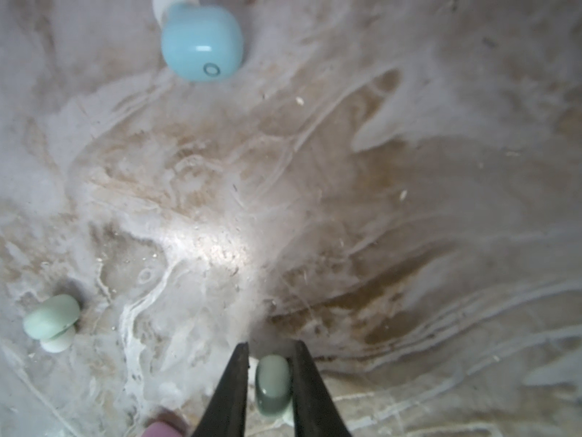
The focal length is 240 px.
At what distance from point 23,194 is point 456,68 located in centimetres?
15.7

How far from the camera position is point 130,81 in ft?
0.245

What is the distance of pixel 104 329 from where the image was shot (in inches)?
4.18

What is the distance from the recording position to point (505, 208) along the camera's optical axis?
0.074 meters

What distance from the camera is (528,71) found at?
6.5 cm

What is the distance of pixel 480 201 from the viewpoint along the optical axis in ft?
0.245

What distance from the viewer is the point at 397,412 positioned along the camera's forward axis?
0.099m

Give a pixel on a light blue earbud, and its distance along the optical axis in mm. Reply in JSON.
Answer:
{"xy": [203, 40], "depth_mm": 58}

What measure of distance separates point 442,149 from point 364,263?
0.038m

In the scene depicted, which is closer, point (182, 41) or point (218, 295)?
point (182, 41)

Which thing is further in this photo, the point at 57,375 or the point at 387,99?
the point at 57,375

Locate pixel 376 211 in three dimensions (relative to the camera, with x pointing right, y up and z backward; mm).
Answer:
(26, 2, -78)

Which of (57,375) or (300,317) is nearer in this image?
(300,317)

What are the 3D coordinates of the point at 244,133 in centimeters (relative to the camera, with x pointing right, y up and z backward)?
(-1.5, 2.5, -7.6)

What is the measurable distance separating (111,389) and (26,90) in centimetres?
13.0

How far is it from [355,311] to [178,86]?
0.092 metres

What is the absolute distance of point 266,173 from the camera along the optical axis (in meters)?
0.079

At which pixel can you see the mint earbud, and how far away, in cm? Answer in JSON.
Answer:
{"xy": [272, 382], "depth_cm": 8.8}

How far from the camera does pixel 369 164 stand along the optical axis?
75 mm
